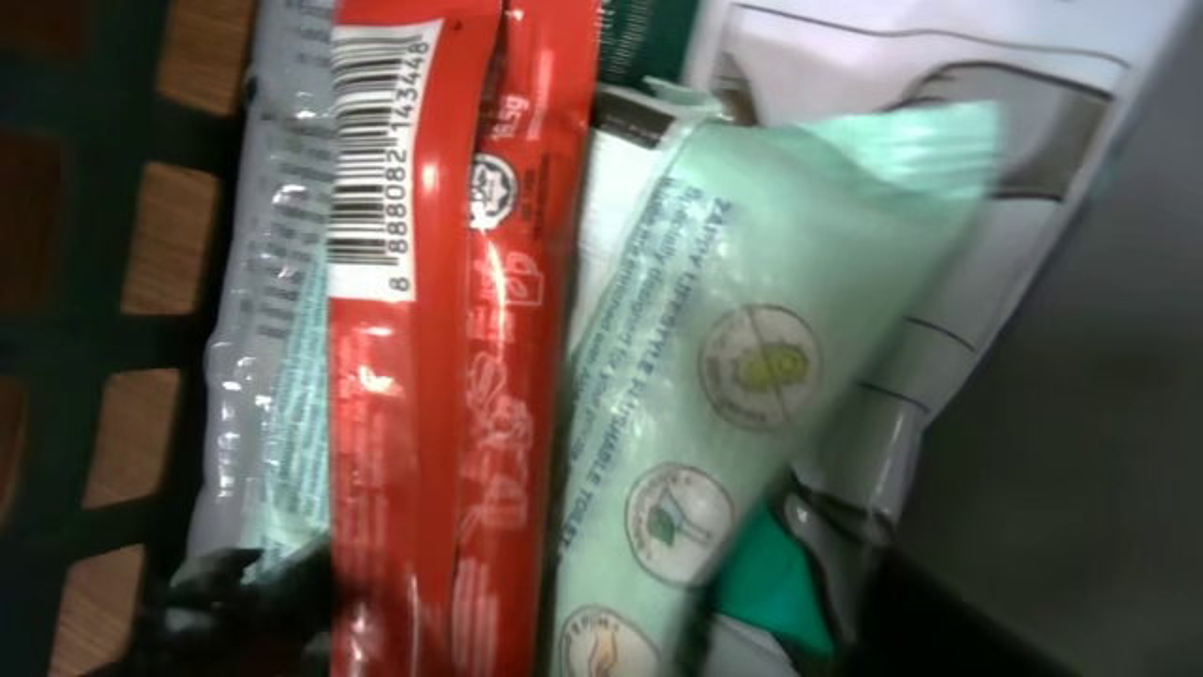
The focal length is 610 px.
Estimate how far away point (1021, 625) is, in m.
0.092
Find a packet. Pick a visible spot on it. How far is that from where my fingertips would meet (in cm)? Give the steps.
Where the fingertips would meet: at (596, 555), depth ≈ 9.5 cm
Packet: at (386, 81), depth ≈ 6.4 cm
Ahead = object depth - fingertip depth = 6.4 - 9.5 = -3.1 cm
Right of the fingertips ≈ -2.2 cm
Down from the fingertips ≈ -6.1 cm
Total distance = √(ahead² + right² + down²) = √((-3.1)² + (-2.2)² + (-6.1)²) = 7.2 cm
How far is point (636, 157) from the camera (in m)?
0.069
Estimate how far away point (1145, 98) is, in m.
0.084
